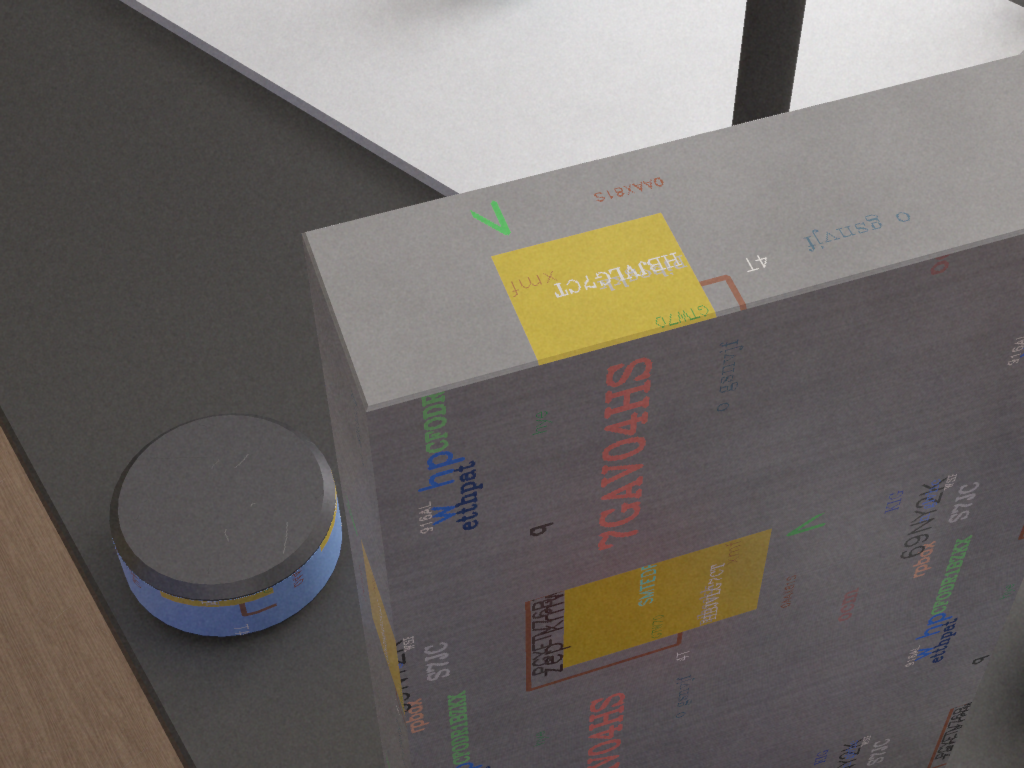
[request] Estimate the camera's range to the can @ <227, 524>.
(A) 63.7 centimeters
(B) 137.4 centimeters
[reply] A
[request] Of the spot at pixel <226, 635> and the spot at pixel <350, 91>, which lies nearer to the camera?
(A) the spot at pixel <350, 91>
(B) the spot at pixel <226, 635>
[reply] B
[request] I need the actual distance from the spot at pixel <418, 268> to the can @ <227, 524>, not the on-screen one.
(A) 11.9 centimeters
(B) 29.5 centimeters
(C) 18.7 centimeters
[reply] B
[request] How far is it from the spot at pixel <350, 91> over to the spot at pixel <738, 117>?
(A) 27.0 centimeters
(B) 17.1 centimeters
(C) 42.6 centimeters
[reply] A
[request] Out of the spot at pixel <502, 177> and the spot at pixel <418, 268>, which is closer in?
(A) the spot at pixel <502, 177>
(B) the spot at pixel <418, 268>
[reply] B
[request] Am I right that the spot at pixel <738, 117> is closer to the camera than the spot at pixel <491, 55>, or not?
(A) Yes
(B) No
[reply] A
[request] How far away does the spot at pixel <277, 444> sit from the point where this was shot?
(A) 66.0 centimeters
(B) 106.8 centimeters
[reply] A
